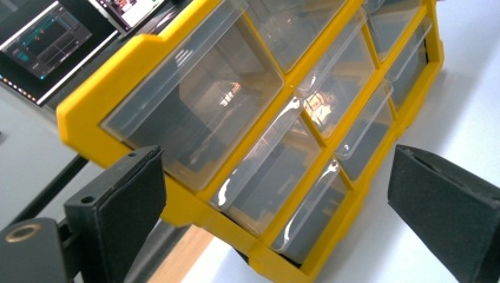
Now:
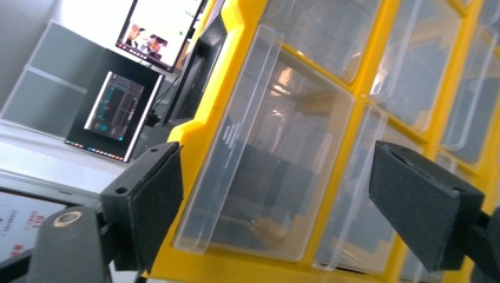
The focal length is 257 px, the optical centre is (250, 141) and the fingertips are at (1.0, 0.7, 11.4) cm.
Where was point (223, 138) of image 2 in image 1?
[175, 57]
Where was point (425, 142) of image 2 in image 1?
[325, 146]
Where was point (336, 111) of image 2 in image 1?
[268, 90]
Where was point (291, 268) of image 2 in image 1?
[193, 194]
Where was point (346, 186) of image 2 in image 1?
[248, 156]
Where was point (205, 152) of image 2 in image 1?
[158, 62]
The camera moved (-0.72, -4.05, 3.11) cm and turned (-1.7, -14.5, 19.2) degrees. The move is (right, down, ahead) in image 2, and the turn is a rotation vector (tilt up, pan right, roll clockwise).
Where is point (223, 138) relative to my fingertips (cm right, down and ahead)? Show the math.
In image 1: (175, 57)
Lens distortion: small
Corrected for the turn = (175, 57) rotated by (1.7, 14.5, -19.2) degrees = (217, 71)
Disparity in y = 71 - 138 = -67 px
Pixels from centre = 71 - 141 = -70 px
Depth = (focal length × move down - pixels from centre × move ahead) / disparity = (257 × (-4.05) - (-70) × 3.11) / (-67) = (-1040.85 - (-217.7)) / (-67) = -823.15 / (-67) = 12.3 cm
Right of the camera = (x - centre x) × depth / focal length = (223 - 250) × 12.3 / 257 = -1.3 cm
Down from the camera = (y - centre y) × depth / focal length = (138 - 141) × 12.3 / 257 = -0.1 cm
From the fingertips = (right, down, depth) - fingertips = (-1.3, -0.1, 12.3) - (1.0, 0.7, 11.4) = (-2.3, -0.8, 0.9) cm
Between the fingers? maybe
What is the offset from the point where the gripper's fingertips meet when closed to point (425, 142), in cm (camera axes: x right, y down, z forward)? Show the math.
In image 1: (325, 146)
Lens distortion: small
Corrected for the turn = (325, 146) rotated by (1.7, 14.5, -19.2) degrees = (398, 99)
Disparity in y = 99 - 142 = -43 px
Pixels from centre = 99 - 141 = -42 px
Depth = (focal length × move down - pixels from centre × move ahead) / disparity = (257 × (-4.05) - (-42) × 3.11) / (-43) = (-1040.85 - (-130.62)) / (-43) = -910.23 / (-43) = 21.2 cm
Right of the camera ≈ 14.6 cm
Down from the camera ≈ 0.0 cm
From the fingertips = (right, down, depth) - fingertips = (14.6, 0.0, 21.2) - (1.0, 0.7, 11.4) = (13.6, -0.7, 9.8) cm
Between the fingers? no
